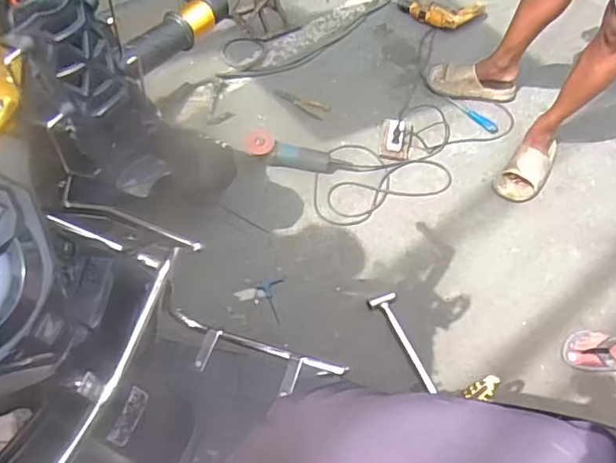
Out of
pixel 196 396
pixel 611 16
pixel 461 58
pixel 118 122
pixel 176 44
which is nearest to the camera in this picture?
pixel 118 122

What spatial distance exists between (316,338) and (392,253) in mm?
331

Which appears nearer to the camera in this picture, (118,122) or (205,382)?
(118,122)

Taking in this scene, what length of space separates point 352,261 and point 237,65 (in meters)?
0.814

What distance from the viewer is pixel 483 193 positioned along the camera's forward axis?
5.353 feet

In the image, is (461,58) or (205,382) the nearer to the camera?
(205,382)

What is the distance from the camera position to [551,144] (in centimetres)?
168.9

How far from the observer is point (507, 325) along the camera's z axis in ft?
4.627

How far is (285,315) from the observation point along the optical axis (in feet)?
4.608

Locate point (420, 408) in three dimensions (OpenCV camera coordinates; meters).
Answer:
(0.127, 0.198, 0.605)

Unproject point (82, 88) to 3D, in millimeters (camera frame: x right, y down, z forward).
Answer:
(-149, -94, 350)

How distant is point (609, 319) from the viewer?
1476 mm

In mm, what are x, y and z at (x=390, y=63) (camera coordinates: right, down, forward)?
(290, -587, 1885)

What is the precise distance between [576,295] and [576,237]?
19.1 centimetres

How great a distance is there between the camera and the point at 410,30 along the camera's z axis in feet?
6.442

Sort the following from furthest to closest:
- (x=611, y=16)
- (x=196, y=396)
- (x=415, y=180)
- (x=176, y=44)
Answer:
(x=415, y=180)
(x=611, y=16)
(x=196, y=396)
(x=176, y=44)

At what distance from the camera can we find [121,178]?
444mm

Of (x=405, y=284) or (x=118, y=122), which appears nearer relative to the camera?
(x=118, y=122)

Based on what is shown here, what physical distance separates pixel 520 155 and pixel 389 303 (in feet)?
2.067

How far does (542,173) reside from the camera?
63.29 inches

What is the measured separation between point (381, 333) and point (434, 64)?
0.997 metres

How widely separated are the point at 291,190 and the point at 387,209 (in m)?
0.292

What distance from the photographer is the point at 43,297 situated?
0.379 m
